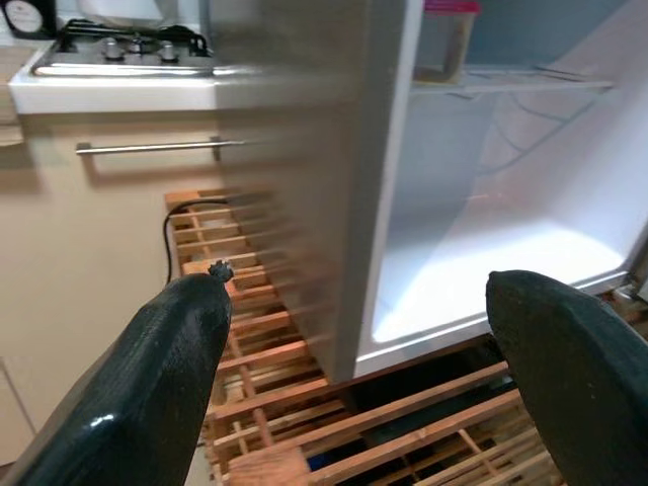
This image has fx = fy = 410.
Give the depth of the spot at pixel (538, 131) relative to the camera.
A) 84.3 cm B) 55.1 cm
B)

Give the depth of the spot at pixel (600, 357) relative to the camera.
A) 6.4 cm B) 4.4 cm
A)

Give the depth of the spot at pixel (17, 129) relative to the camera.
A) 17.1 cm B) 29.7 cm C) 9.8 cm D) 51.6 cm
D)

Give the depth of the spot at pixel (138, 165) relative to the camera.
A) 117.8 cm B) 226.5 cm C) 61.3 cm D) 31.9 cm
C)

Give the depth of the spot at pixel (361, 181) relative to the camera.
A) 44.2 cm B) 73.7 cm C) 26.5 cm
C)

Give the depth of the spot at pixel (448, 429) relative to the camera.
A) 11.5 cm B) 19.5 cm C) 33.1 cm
C)

